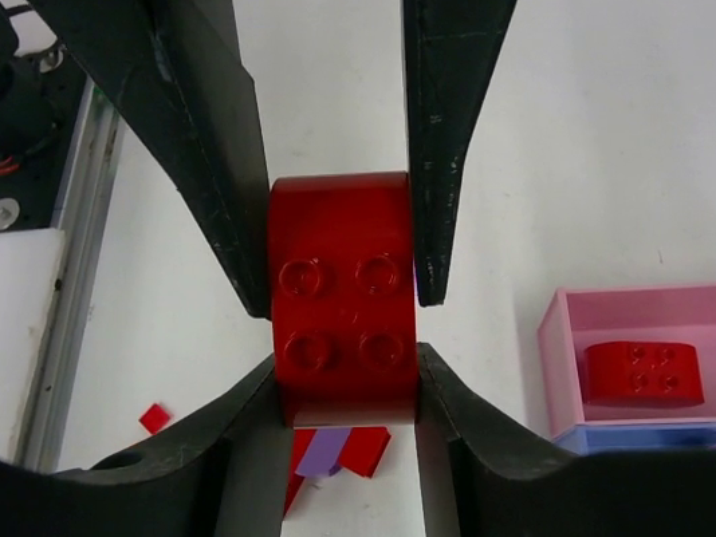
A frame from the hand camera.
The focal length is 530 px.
Q1. How long would a straight line from the surface at (89, 44) to the surface at (221, 363) be? Round it. Reply in plain English.
A1. The distance of the surface at (89, 44) from the surface at (221, 363) is about 13 inches.

Q2. Depth estimate for the surface at (82, 429), please. Round it. Reply in plain English.
A2. From where the picture was taken, the surface at (82, 429) is about 15 inches away.

Q3. depth of the surface at (50, 44)
Round it. Reply in plain English.
A3. The surface at (50, 44) lies at roughly 21 inches from the camera.

Q4. distance from camera to the surface at (262, 180)? Round it. Reply in plain English.
A4. Relative to the camera, the surface at (262, 180) sits at a depth of 5 inches.

Q5. Report the point-to-point distance between the surface at (577, 103) and the surface at (50, 44). Round it. Reply in plain English.
A5. The surface at (577, 103) and the surface at (50, 44) are 20 inches apart.

Q6. depth of the surface at (102, 421)
Round it. Reply in plain English.
A6. The surface at (102, 421) appears at a camera distance of 15 inches.

Q7. What distance separates the surface at (577, 103) from the camera? Round it. Reply in plain English.
A7. The range from the camera to the surface at (577, 103) is 17 inches.

